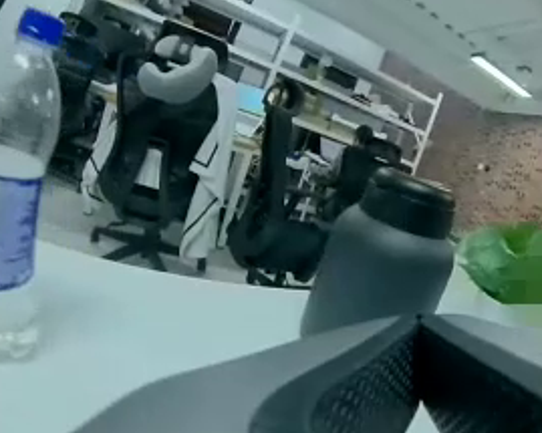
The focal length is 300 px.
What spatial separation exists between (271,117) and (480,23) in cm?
306.3

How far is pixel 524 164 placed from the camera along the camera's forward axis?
10.510ft

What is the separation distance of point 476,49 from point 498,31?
63.3 centimetres

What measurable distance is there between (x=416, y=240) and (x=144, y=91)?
120.2cm

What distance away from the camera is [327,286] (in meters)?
0.299

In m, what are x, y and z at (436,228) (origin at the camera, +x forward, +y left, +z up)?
(0.258, -0.151, -0.016)

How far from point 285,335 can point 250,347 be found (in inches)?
1.87

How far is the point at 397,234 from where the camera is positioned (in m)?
0.258

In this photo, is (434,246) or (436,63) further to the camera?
(436,63)

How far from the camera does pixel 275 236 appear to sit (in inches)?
51.35

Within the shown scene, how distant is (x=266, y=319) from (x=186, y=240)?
112.6 cm

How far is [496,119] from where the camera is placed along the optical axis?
3.753m

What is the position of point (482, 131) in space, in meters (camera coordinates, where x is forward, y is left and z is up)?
(4.005, -3.385, 1.351)

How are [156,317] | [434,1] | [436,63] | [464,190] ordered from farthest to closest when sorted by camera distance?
[464,190]
[436,63]
[434,1]
[156,317]

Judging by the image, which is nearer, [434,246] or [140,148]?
[434,246]

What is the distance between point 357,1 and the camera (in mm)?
3040

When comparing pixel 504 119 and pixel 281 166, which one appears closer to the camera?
pixel 281 166

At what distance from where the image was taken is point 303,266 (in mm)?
1330

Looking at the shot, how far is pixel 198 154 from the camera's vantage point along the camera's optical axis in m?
1.345

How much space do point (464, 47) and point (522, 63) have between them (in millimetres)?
868

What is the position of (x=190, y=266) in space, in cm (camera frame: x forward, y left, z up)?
(190.1, 46.6, -28.9)

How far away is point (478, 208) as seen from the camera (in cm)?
389.1

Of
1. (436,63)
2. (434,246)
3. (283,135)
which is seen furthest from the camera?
(436,63)
